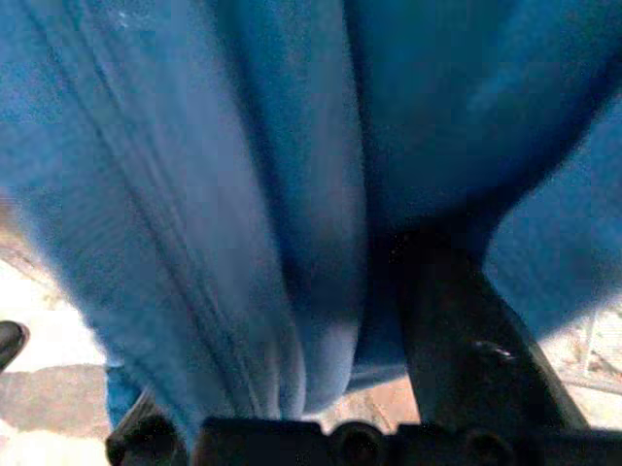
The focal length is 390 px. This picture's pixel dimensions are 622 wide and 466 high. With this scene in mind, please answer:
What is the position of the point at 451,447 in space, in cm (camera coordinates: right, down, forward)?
(1.9, 2.9, 5.2)

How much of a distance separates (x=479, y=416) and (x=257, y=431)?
0.128ft

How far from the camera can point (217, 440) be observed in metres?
0.050

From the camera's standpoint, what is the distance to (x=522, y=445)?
0.173ft

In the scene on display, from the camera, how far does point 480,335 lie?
0.065m

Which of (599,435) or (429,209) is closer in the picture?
(599,435)

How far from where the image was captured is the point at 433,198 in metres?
0.081

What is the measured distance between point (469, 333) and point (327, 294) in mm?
28

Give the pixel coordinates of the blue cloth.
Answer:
[243,193]

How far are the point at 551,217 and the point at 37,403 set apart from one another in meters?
0.800

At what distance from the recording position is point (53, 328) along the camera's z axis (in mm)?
695

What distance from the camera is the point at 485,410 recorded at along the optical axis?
66mm

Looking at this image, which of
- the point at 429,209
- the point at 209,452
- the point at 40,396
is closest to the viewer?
the point at 209,452

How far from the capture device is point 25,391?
2.084 feet

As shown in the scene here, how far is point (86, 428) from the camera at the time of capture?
2.114 ft

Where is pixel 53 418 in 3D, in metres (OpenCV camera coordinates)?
(-0.412, 0.307, 0.640)
